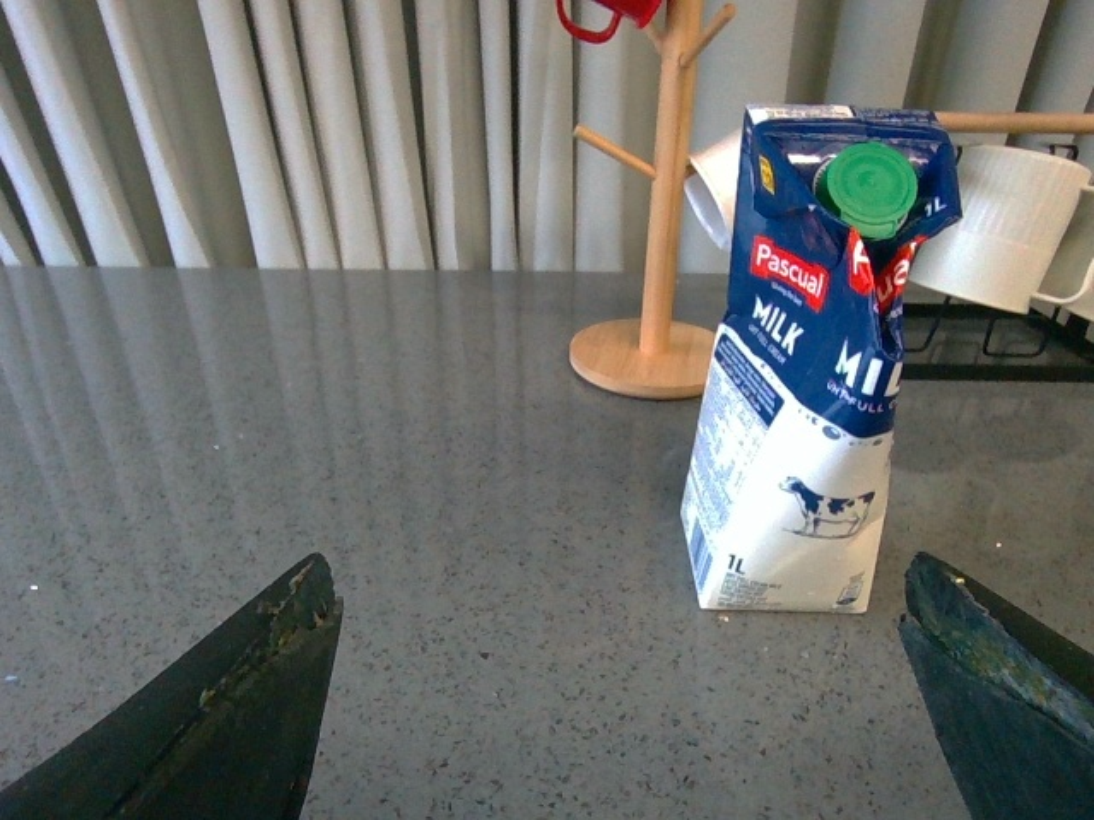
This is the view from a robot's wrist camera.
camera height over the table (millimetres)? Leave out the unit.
220

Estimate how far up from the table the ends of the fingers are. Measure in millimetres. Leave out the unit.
152

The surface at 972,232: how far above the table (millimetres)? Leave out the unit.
115

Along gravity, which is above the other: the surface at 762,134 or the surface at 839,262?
surface at 762,134

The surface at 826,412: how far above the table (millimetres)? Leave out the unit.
112

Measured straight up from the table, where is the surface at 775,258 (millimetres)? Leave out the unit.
151

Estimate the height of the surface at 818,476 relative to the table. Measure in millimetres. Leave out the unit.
86

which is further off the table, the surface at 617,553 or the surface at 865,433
surface at 865,433

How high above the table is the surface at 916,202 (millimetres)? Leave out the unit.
176

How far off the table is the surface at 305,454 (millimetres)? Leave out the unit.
0

